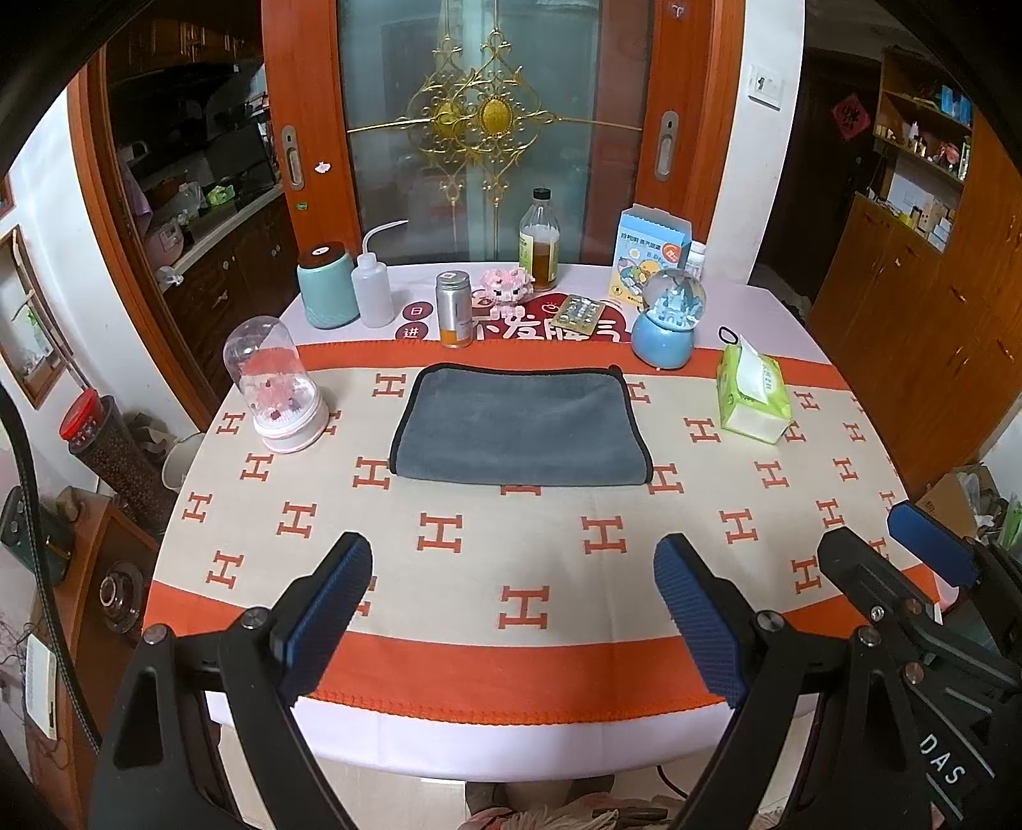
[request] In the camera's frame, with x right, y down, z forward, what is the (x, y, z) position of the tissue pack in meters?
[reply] (0.328, -0.044, 0.458)
